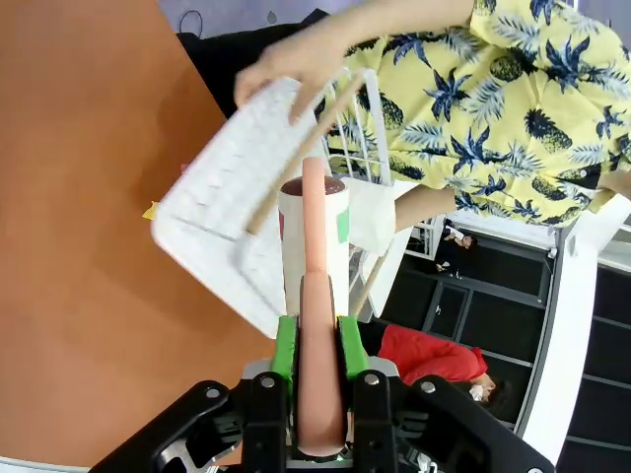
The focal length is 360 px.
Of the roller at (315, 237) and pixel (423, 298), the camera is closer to the roller at (315, 237).
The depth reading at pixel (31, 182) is 0.285 m.
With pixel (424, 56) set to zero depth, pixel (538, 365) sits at 3.478 m.
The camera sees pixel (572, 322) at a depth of 3.942 m.
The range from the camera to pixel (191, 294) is 0.559 m.
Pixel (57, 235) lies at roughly 0.328 m from the camera.
